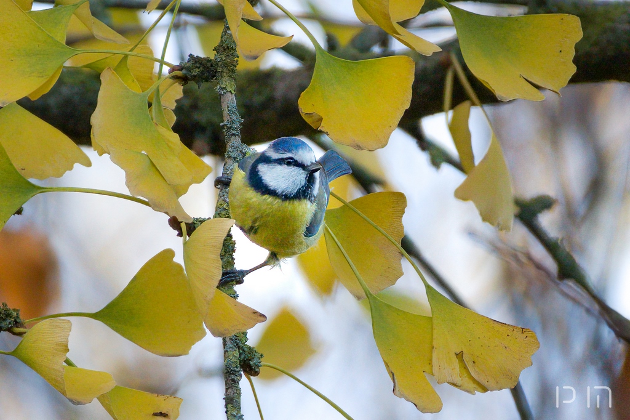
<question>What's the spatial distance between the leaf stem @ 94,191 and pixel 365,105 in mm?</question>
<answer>About 105 mm</answer>
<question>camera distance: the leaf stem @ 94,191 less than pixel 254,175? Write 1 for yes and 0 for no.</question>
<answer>1</answer>
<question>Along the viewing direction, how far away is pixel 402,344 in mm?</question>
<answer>About 288 mm</answer>
